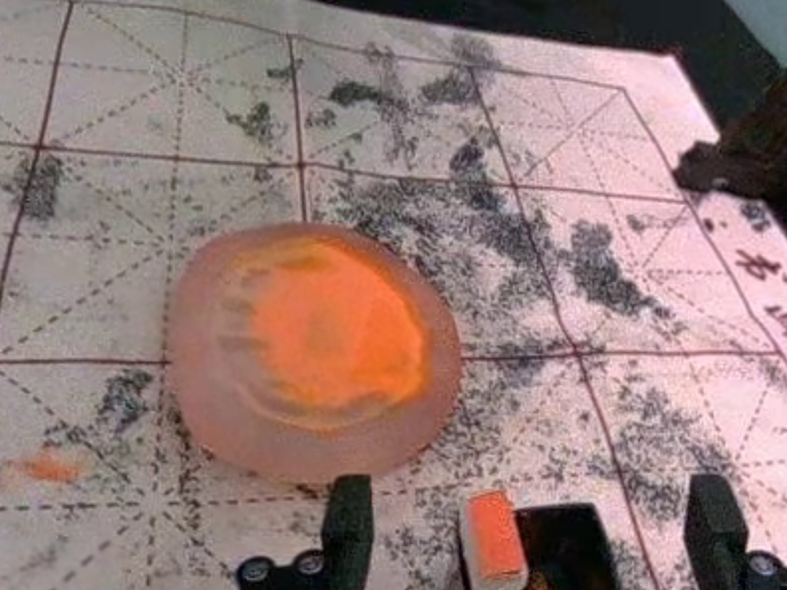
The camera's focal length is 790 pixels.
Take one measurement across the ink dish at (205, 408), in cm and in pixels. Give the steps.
Physical size: about 9.5 cm
Edge pixels: (170, 372), (458, 336)
Apparent size = sqrt((458 - 170)^2 + (372 - 336)^2) = 290 px
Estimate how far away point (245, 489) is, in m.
0.23
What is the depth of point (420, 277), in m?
0.29
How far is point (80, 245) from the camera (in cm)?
27.1
